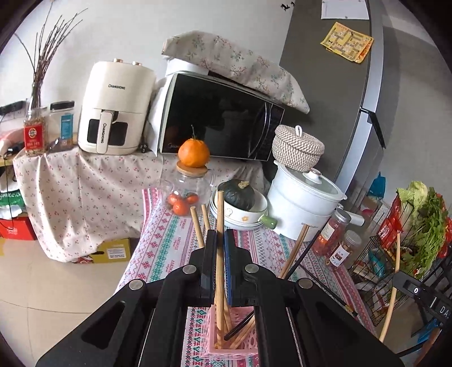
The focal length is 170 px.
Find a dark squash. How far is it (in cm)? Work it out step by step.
Position in the image: (239, 194)
Edges: (217, 188), (254, 198)
Apparent size = sqrt((254 - 217)**2 + (198 - 188)**2) = 38 px
Real size ~ 10.4 cm
Distance from the camera = focal length * real size / apparent size = 170 * 10.4 / 38 = 46.5 cm
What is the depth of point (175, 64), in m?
0.44
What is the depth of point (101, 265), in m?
0.52
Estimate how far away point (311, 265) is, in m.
0.41
